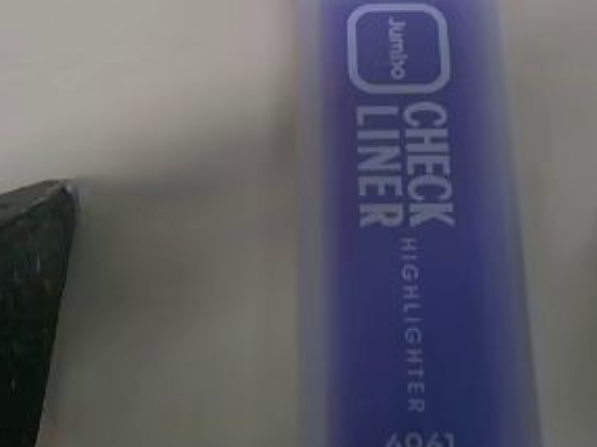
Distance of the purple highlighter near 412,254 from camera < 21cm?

Yep

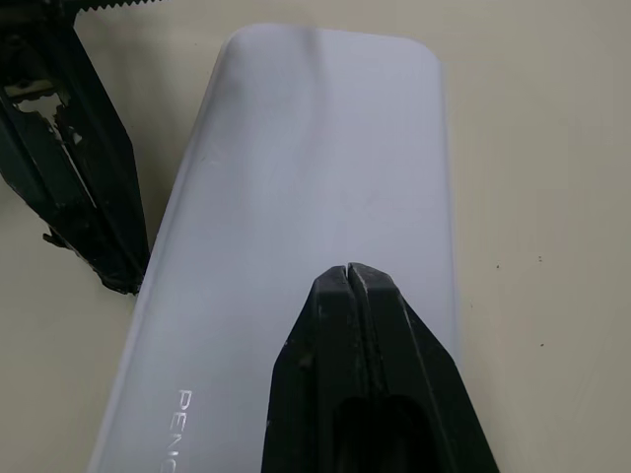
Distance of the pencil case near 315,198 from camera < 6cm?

Nope

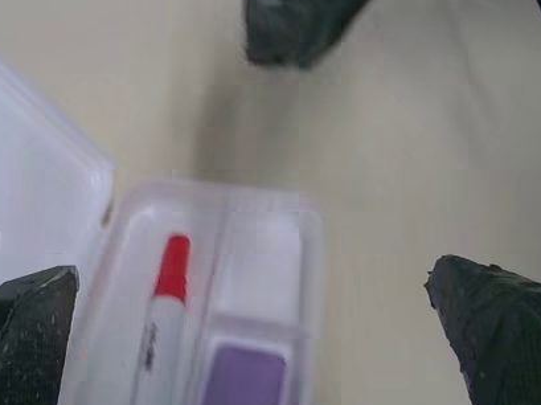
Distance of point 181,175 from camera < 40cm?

Yep

